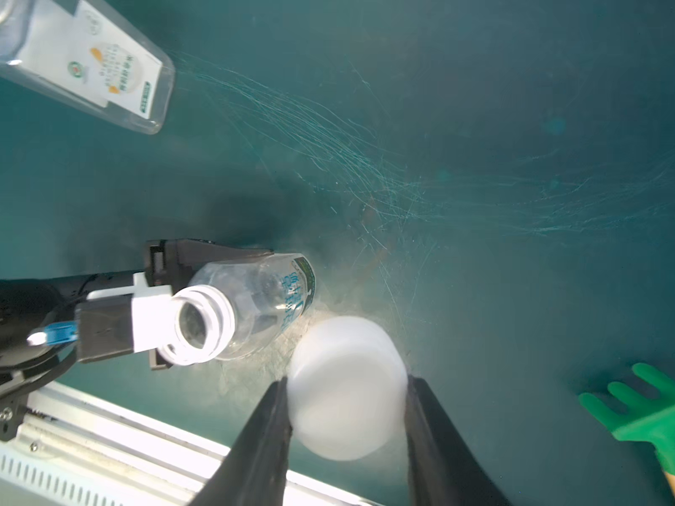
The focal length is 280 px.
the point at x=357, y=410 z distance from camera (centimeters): 9.1
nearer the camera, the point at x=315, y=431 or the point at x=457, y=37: point at x=315, y=431
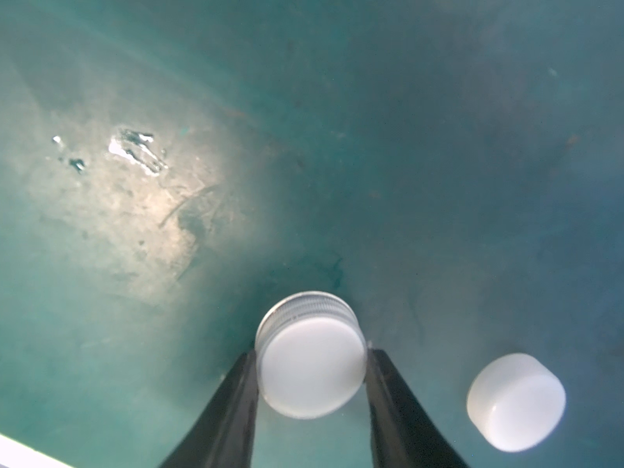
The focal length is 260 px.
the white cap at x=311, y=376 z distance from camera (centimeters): 9.1
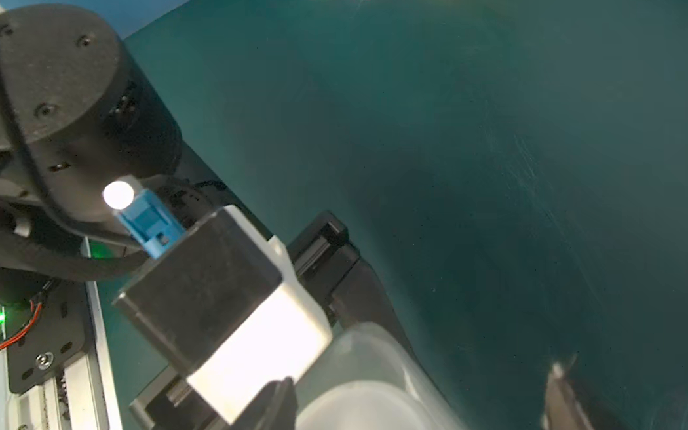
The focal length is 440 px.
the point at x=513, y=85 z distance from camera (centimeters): 42.3
